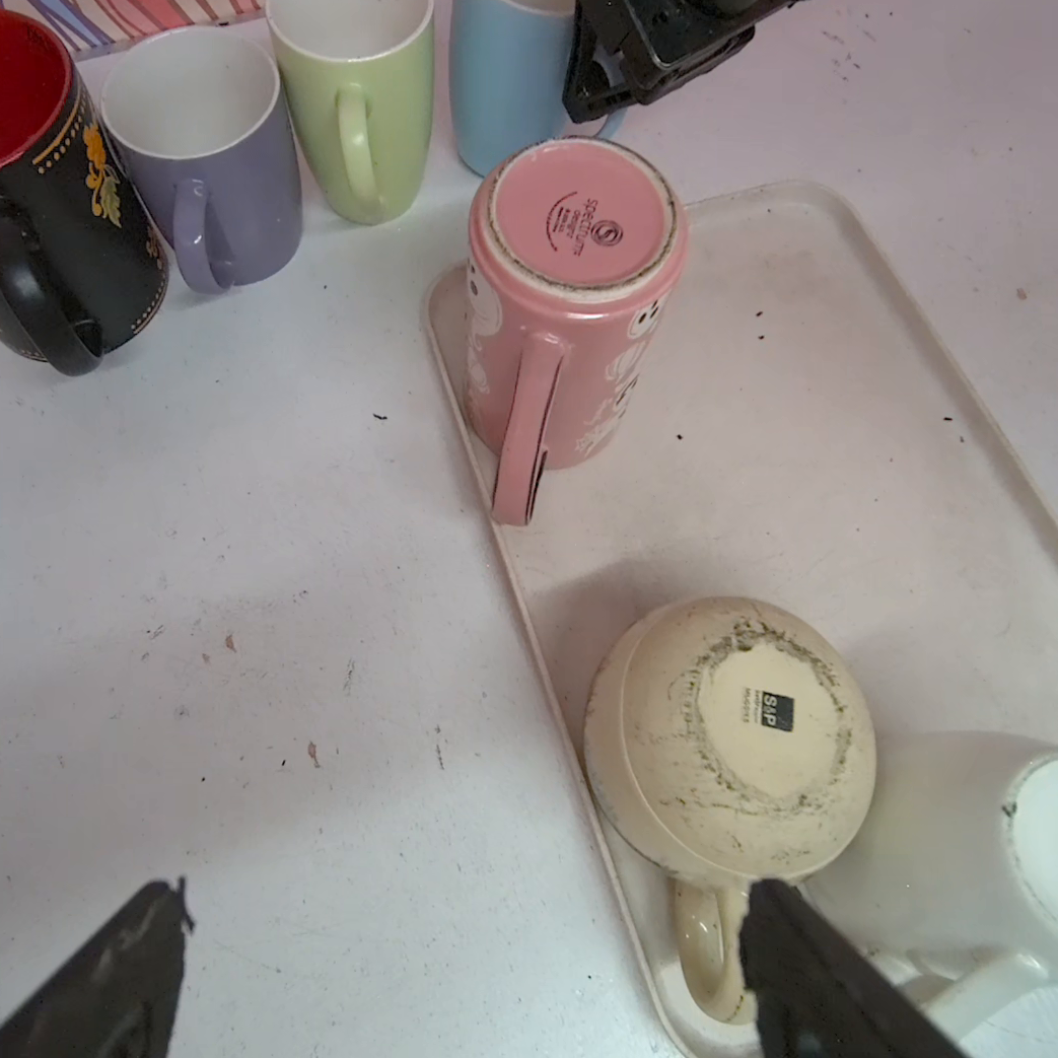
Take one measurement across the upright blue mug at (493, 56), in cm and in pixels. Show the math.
Actual span ≈ 6.3 cm
Edge pixels: (450, 55), (568, 60)
Apparent span = sqrt((568 - 450)^2 + (60 - 55)^2) = 118 px
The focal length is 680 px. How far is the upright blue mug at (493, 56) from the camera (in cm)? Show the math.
Distance from the camera = focal length * actual span / apparent span = 680 * 6.3 / 118 = 36.3 cm
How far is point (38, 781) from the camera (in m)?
0.298
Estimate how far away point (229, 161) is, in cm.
32.2
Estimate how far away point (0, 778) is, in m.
0.298
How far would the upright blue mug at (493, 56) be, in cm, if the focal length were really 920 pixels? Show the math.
Distance from the camera = focal length * actual span / apparent span = 920 * 6.3 / 118 = 49.1 cm
